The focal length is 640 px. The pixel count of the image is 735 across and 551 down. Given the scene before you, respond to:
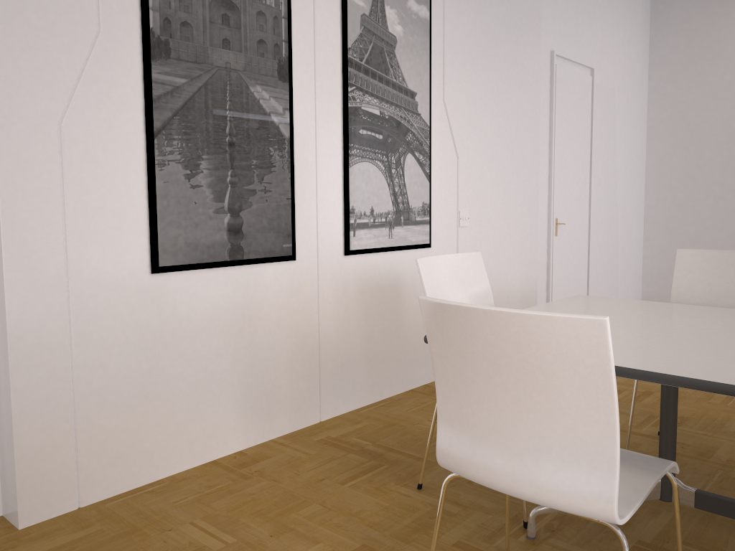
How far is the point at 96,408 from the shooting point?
2472 millimetres

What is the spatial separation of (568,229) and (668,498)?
3.92 meters

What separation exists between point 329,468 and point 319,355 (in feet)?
2.34

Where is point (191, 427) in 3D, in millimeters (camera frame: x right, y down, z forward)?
(-774, 729, 2797)

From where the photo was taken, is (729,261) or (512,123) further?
(512,123)

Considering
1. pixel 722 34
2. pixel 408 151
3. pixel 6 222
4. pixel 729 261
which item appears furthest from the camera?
pixel 722 34

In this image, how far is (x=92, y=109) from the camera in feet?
7.86

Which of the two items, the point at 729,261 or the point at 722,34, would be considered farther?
the point at 722,34

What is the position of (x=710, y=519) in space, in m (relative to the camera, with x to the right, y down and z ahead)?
(1.25, 0.94, 2.32)

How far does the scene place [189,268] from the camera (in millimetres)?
2734

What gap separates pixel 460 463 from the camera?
160cm

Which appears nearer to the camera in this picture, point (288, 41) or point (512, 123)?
point (288, 41)

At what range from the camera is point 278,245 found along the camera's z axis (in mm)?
3086

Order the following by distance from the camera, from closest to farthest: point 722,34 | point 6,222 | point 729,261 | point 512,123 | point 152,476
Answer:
point 6,222
point 152,476
point 729,261
point 512,123
point 722,34

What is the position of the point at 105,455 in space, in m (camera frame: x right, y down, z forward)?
(-1.03, 0.76, 2.51)

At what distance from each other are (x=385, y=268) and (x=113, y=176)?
67.1 inches

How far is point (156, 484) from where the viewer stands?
2.65 m

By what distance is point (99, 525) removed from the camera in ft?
7.58

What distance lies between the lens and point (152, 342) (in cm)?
263

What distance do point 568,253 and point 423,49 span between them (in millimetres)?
2808

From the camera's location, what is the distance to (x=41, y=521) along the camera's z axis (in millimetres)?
2339

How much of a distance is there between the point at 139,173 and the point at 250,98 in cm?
66

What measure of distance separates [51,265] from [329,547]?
141 cm
